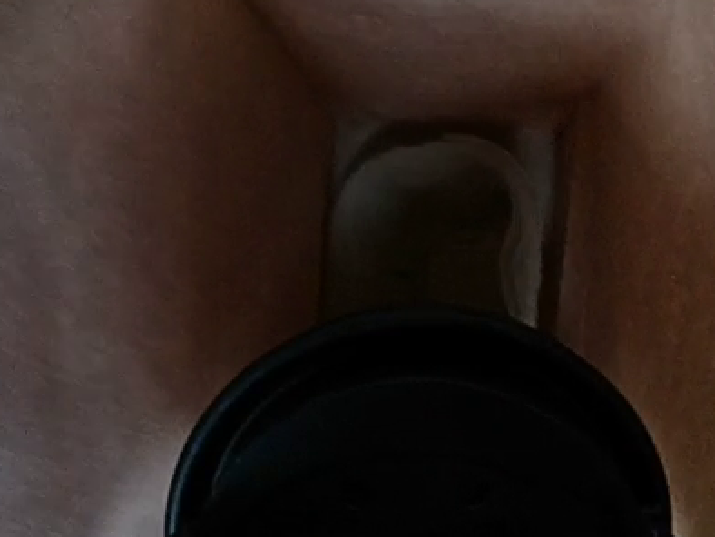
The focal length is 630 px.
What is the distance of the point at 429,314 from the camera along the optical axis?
9.4 centimetres

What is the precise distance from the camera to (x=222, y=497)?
83 mm

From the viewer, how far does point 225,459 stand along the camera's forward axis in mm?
90

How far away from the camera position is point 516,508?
3.14 inches

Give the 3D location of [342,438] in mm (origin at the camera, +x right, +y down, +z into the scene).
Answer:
(-2, 23, 84)

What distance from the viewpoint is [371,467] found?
0.272 ft

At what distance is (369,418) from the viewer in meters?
0.084

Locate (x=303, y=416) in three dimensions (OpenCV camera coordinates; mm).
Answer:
(-7, 20, 84)

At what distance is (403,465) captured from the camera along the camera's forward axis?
3.25 inches

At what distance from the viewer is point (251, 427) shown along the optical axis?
0.090 metres

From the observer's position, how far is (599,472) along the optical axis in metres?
0.079
